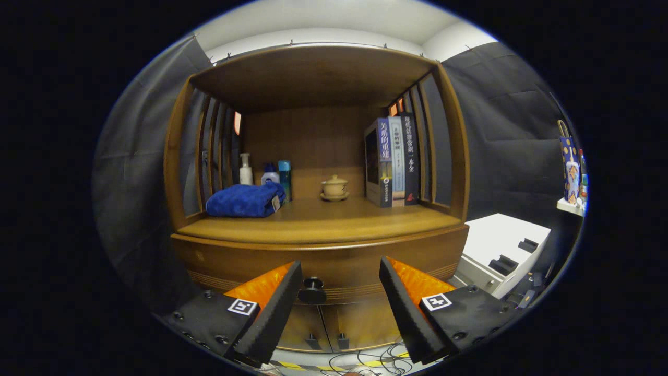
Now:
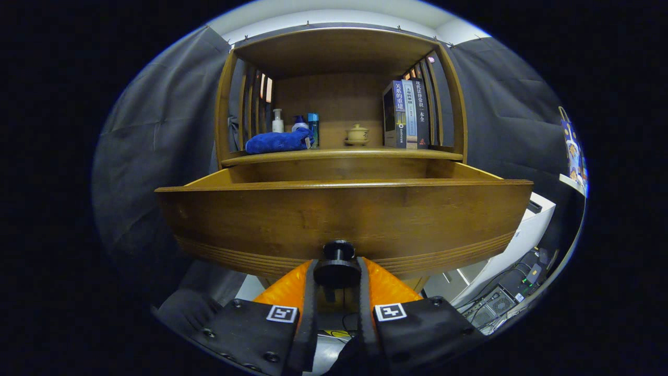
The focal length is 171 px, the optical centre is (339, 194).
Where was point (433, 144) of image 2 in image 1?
[424, 199]
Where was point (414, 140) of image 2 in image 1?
[401, 196]
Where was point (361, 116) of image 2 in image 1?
[341, 161]
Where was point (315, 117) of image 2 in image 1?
[287, 166]
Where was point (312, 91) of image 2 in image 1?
[284, 130]
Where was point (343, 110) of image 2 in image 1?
[319, 155]
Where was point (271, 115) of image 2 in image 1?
[238, 161]
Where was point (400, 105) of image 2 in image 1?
[386, 153]
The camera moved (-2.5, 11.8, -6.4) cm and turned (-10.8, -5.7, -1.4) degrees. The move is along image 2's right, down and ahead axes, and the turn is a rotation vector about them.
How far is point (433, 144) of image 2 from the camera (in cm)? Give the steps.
In image 1: (424, 199)
Lens distortion: too large to triangulate
Depth ≈ 42.5 cm
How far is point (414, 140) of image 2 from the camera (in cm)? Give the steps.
In image 1: (401, 196)
Lens distortion: too large to triangulate
Depth ≈ 44.1 cm
